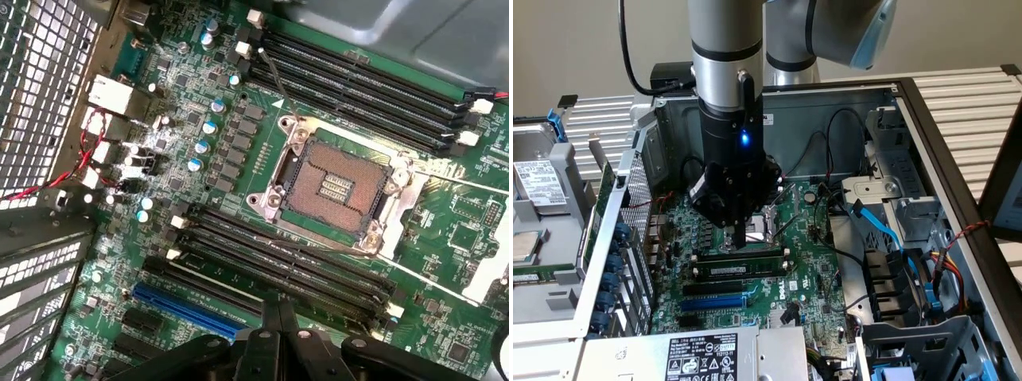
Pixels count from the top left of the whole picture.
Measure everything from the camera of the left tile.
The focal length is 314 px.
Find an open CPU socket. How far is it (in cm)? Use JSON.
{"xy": [337, 185], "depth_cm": 20.9}
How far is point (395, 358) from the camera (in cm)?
8.8
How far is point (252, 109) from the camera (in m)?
0.203
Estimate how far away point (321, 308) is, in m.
0.209
